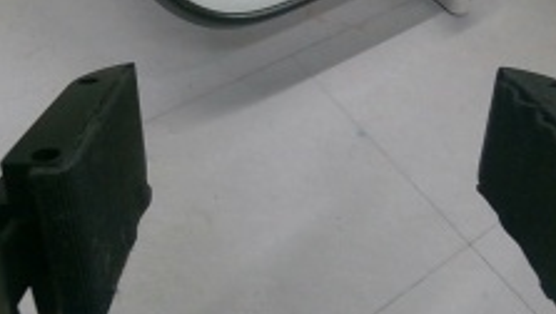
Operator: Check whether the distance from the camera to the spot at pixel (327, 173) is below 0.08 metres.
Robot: No
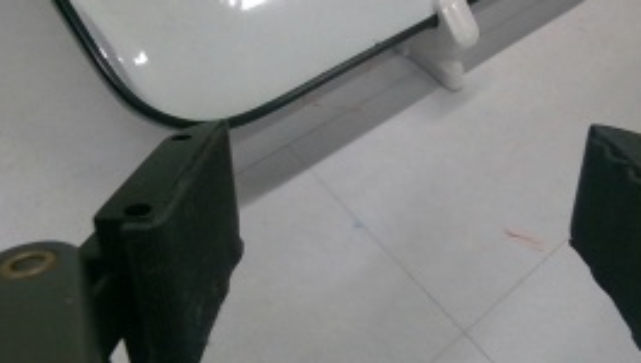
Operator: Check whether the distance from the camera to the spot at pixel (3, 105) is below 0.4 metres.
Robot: Yes
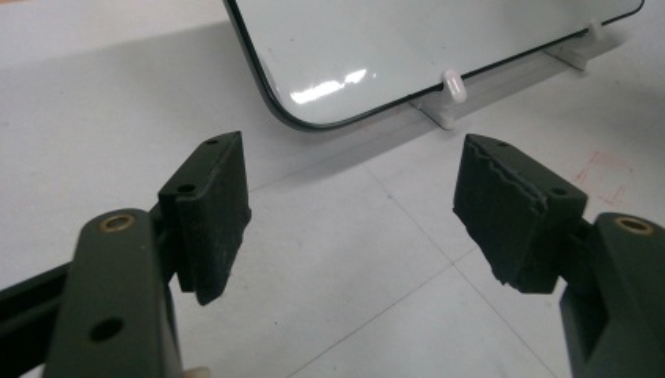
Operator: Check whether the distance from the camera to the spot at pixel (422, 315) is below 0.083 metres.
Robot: No
